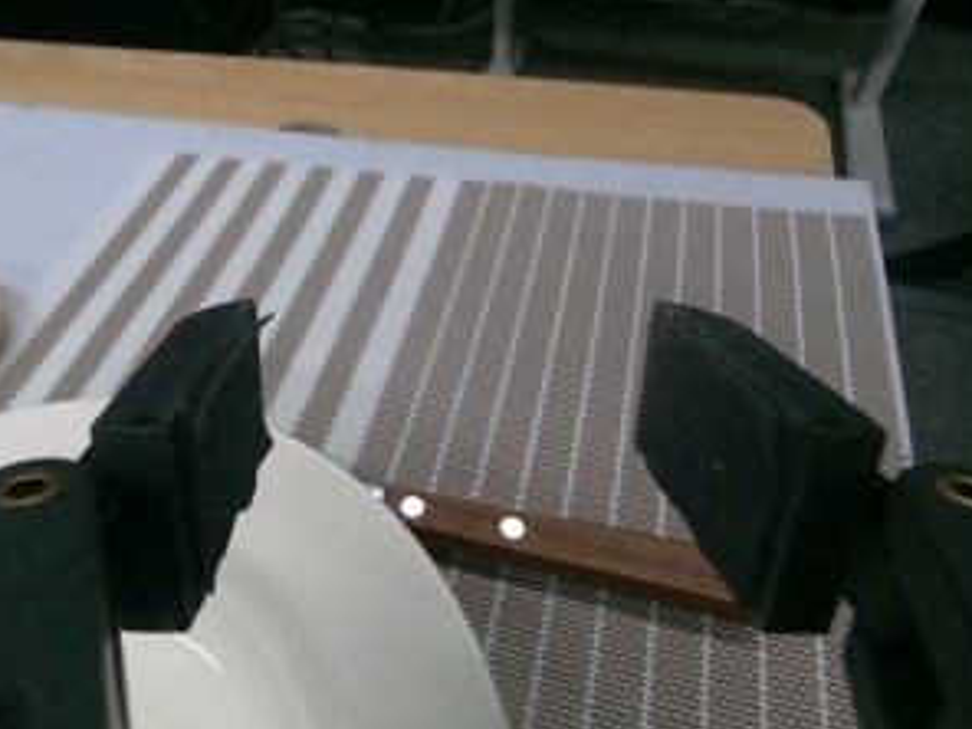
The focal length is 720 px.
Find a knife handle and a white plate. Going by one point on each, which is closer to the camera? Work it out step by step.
Knife handle: at (635, 563), depth ≈ 17.9 cm
White plate: at (326, 645), depth ≈ 15.2 cm
Compare the depths: 15.2 < 17.9
Closer to the camera: white plate
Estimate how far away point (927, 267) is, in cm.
114.0
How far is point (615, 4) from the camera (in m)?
1.782
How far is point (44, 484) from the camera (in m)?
0.068
